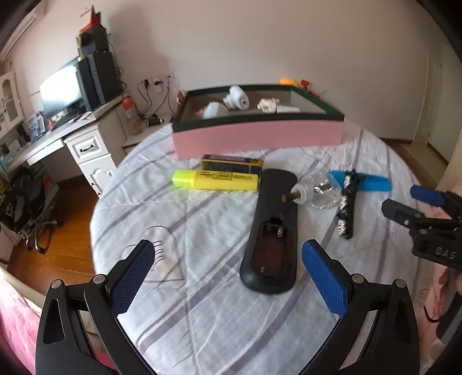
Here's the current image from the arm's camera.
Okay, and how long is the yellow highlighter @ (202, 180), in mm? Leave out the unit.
102

